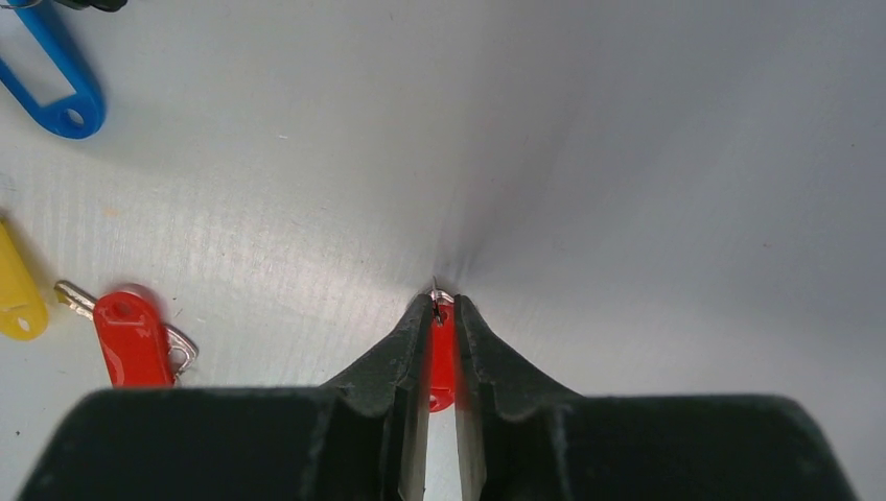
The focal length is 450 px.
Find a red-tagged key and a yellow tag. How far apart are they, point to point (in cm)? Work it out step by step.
Red-tagged key: at (131, 329), depth ~ 15.9 cm
Yellow tag: at (23, 308), depth ~ 15.3 cm
Offset in the image plane ~ 3.3 cm
Depth offset = 15.9 - 15.3 = 0.6 cm
Distance = sqrt(offset in the image plane**2 + depth offset**2) = sqrt(3.3**2 + 0.6**2) = 3.4 cm
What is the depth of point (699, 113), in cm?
14.2
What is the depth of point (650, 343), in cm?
17.2
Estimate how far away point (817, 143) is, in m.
0.146
